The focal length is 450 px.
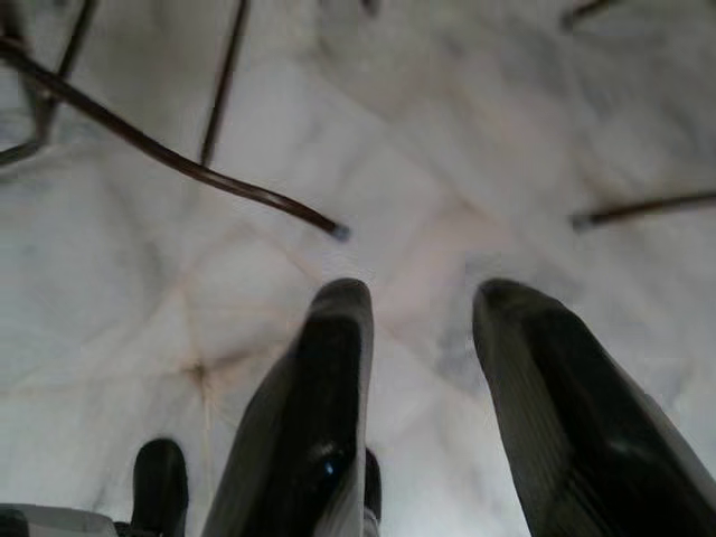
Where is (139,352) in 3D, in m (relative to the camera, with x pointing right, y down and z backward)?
(-0.325, 0.131, -0.671)

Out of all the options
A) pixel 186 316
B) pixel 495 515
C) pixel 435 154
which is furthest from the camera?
pixel 435 154

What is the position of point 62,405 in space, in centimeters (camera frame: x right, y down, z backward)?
(-42.6, 20.3, -65.0)

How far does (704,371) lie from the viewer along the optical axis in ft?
2.145

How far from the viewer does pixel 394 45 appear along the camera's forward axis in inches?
33.64

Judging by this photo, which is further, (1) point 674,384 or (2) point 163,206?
(2) point 163,206

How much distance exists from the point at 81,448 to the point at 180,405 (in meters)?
0.146

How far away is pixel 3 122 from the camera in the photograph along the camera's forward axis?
858mm

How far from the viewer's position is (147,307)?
0.697m

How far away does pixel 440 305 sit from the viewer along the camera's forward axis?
68.3 cm

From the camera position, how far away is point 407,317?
67.6cm

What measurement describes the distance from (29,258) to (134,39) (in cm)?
45.7

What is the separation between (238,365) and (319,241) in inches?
8.92

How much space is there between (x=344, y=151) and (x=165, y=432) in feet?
1.739

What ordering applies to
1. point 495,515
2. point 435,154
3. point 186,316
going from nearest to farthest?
point 495,515 < point 186,316 < point 435,154

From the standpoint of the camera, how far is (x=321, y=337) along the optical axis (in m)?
0.067

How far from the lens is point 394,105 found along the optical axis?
0.827 meters

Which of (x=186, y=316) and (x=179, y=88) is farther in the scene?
(x=179, y=88)

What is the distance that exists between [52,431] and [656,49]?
1198 mm

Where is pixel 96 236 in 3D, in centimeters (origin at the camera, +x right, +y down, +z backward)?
(-44.5, -4.9, -76.9)

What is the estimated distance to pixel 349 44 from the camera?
0.859 meters

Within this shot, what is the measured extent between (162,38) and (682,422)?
42.52 inches

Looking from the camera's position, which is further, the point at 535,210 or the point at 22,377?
the point at 535,210
